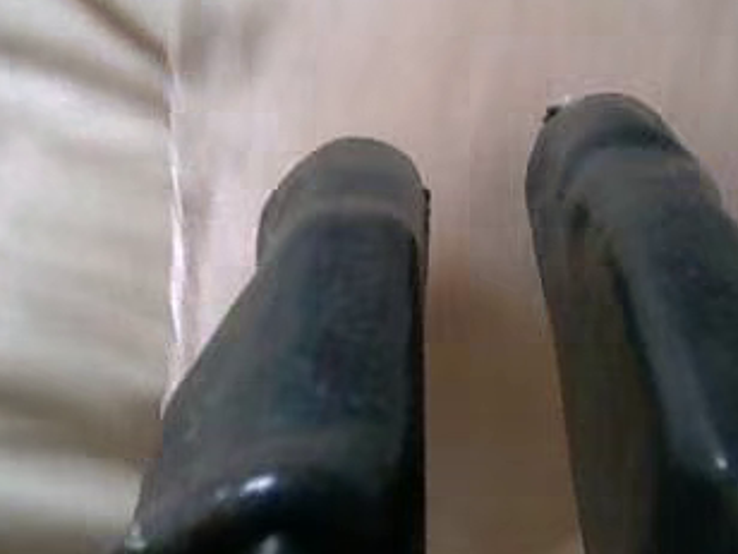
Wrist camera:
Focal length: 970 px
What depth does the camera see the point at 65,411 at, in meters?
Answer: about 0.25 m
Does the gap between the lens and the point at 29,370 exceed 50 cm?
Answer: no
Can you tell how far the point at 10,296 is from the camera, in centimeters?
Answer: about 25 cm
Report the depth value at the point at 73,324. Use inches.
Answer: about 10 in
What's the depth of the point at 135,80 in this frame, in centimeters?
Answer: about 25 cm
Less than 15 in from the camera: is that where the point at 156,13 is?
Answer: yes
